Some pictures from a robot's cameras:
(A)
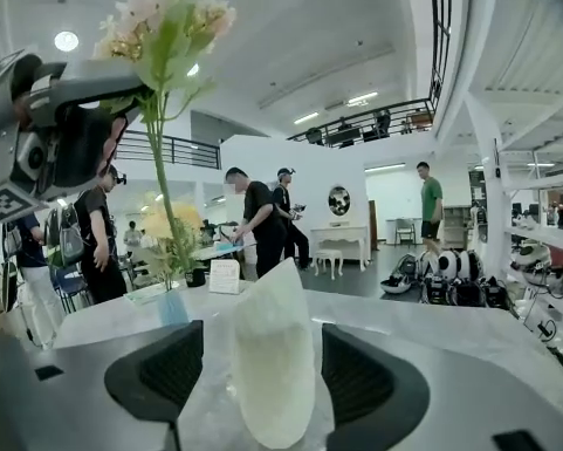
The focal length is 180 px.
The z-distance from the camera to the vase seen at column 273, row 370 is 10 centimeters.
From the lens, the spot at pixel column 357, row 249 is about 299 centimeters away.
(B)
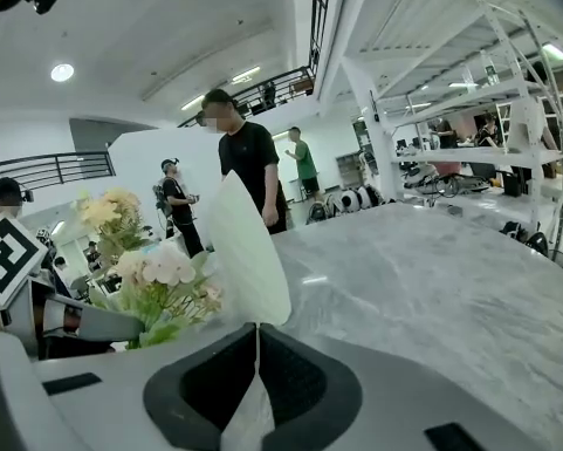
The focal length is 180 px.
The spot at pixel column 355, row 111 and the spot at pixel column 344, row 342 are 667 centimeters apart.
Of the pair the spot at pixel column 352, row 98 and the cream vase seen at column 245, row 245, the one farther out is the spot at pixel column 352, row 98.
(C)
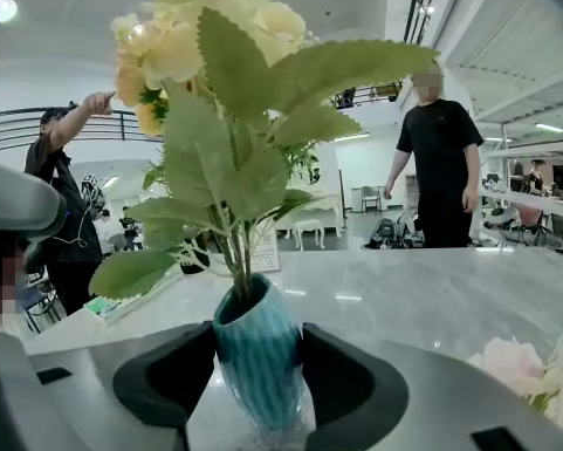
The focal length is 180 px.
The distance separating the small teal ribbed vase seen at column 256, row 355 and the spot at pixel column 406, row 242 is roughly 248 centimeters.
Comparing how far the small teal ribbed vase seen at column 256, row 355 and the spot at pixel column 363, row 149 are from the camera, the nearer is the small teal ribbed vase seen at column 256, row 355.
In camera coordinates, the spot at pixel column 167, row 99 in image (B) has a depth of 538 centimeters.
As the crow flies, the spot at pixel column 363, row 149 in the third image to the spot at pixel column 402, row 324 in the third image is 567 centimeters.
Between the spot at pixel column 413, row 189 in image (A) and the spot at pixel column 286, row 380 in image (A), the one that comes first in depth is the spot at pixel column 286, row 380 in image (A).
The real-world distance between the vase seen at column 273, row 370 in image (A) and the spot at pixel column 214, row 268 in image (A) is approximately 55 centimeters.
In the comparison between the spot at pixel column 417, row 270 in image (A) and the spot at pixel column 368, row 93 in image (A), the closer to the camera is the spot at pixel column 417, row 270 in image (A).
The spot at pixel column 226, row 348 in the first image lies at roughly 29 centimeters from the camera.
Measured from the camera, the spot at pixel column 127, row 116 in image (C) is 306 centimeters away.
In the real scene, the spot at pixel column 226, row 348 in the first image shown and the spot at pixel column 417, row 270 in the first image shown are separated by 250 centimeters, point to point.
